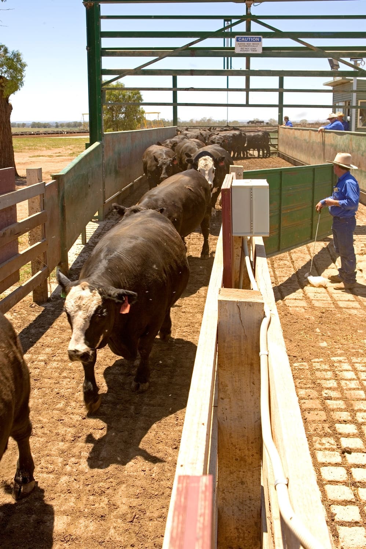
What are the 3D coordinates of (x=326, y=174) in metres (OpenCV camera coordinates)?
(2.70, -1.88, 10.12)

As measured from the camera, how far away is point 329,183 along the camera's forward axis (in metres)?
10.3

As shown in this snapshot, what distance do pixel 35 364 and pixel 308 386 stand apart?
2.89 metres

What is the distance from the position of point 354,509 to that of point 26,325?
4657 millimetres

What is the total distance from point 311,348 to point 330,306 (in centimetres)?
156

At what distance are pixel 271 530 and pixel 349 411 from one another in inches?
90.1

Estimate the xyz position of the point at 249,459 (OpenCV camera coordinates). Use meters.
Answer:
(0.34, 0.95, 2.76)

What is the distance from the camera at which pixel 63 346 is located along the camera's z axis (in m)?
6.30

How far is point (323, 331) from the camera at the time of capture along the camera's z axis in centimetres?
662

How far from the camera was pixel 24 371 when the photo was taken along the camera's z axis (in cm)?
369

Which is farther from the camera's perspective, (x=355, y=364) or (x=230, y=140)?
(x=230, y=140)

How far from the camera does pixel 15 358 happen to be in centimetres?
356

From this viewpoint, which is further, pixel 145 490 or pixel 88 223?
pixel 88 223

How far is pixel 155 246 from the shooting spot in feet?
19.1

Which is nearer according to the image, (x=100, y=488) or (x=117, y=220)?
(x=100, y=488)

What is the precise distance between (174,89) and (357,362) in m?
11.2

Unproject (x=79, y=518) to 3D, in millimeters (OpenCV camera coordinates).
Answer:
(-692, 1628, 3592)

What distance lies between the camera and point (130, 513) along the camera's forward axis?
11.9ft

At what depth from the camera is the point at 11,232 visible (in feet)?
21.2

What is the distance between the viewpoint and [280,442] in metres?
1.97

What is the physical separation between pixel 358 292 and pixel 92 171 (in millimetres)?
6270

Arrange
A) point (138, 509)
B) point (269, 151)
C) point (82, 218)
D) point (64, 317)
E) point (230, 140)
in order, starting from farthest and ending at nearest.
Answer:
point (269, 151) > point (230, 140) > point (82, 218) > point (64, 317) > point (138, 509)

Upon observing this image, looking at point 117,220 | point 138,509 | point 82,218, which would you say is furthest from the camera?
point 117,220
